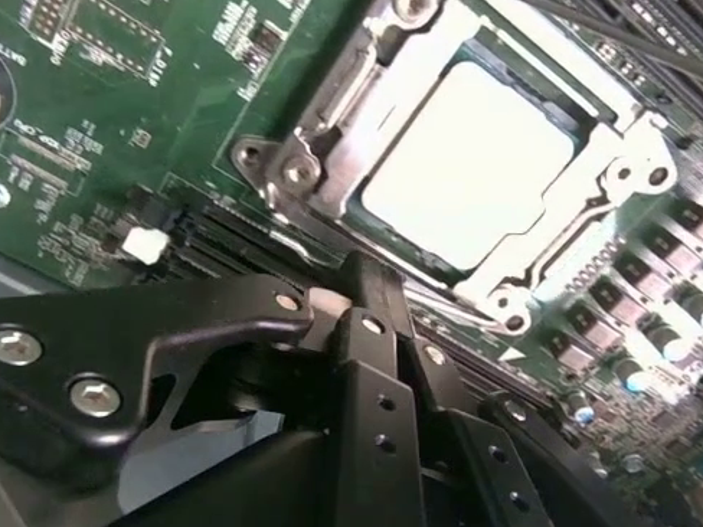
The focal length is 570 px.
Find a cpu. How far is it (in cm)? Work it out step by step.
Position in the image: (467, 151)
Endpoints: (418, 245), (525, 99)
Span in the image = sqrt((525 - 418)**2 + (245 - 99)**2) = 181 px
Real span ~ 4.4 cm
Depth = focal length * real span / span in the image = 570 * 4.4 / 181 = 13.9 cm
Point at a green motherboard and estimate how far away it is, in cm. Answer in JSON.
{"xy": [126, 102], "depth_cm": 14.2}
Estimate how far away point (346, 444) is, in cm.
7.8
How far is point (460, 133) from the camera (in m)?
0.14
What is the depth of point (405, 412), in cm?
9.3
